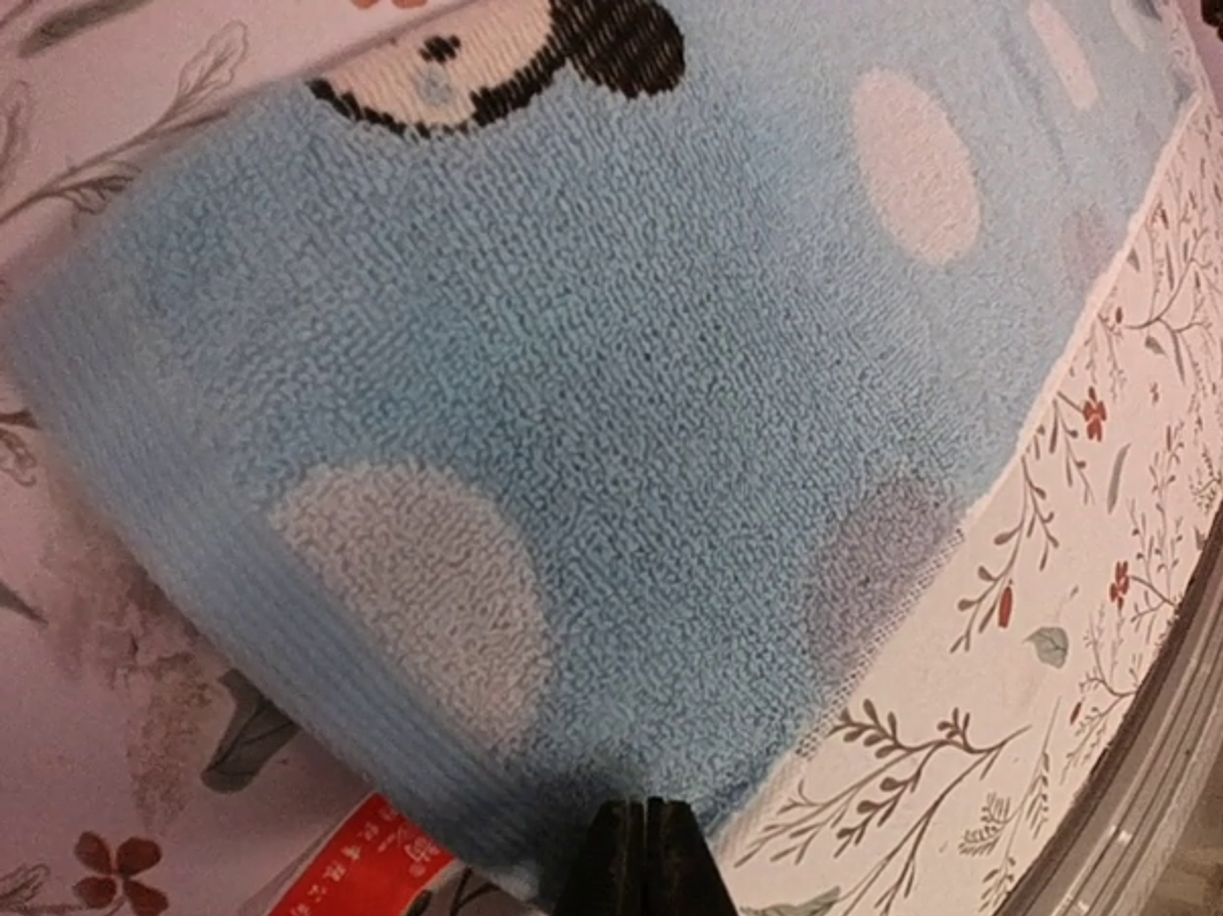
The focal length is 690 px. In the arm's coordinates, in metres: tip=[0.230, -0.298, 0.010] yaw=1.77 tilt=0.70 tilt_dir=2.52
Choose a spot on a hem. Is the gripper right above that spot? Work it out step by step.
Hem: at (527, 854)
Going straight down, the gripper lands at: (627, 813)
Error right in the image ≈ -0.018 m
Error up in the image ≈ -0.003 m
Image right, in the arm's axes = (cos(yaw), sin(yaw)) = (cos(1.77), sin(1.77)) = (-0.198, 0.980)
Image up, in the arm's axes = (-sin(yaw), cos(yaw)) = (-0.980, -0.198)
Move = error right × image right + error up × image up = -0.018 × (-0.198, 0.980) + (-0.003) × (-0.980, -0.198) = (0.007, -0.017) m
Target = tip + move = (0.230, -0.298) + (0.007, -0.017) = (0.237, -0.315) m
Length of the move = √(0.007² + (-0.017)²) = 0.018 m
Lined up (within 0.02 m)? 0.018 < 0.02, so yes
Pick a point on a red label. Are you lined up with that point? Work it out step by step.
Red label: at (348, 904)
Going straight down, the gripper lands at: (627, 813)
Error right in the image ≈ -0.044 m
Error up in the image ≈ -0.009 m
Image right, in the arm's axes = (cos(yaw), sin(yaw)) = (cos(1.77), sin(1.77)) = (-0.198, 0.980)
Image up, in the arm's axes = (-sin(yaw), cos(yaw)) = (-0.980, -0.198)
Move = error right × image right + error up × image up = -0.044 × (-0.198, 0.980) + (-0.009) × (-0.980, -0.198) = (0.018, -0.041) m
Target = tip + move = (0.230, -0.298) + (0.018, -0.041) = (0.248, -0.339) m
Length of the move = √(0.018² + (-0.041)²) = 0.045 m
Lined up (within 0.02 m)? 0.045 ≥ 0.02, so no
